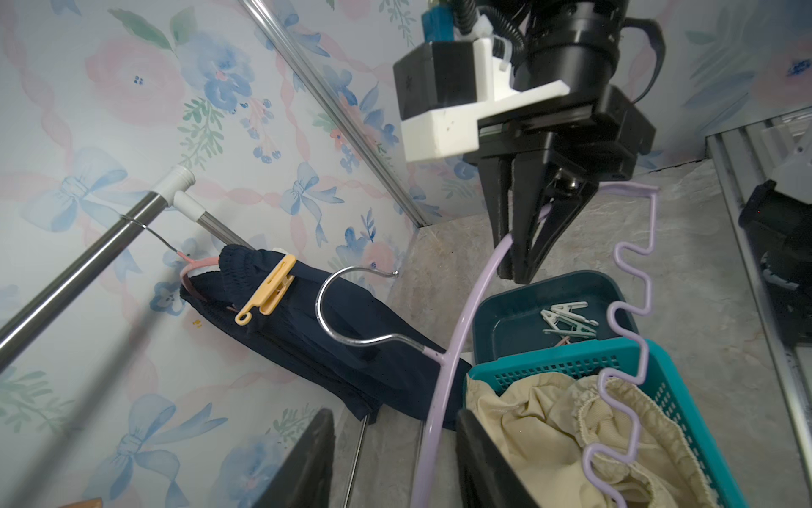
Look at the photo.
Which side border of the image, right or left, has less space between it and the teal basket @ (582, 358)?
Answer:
Right
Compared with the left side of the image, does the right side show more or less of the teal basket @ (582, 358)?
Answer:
More
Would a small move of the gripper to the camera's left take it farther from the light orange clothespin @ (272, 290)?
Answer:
No
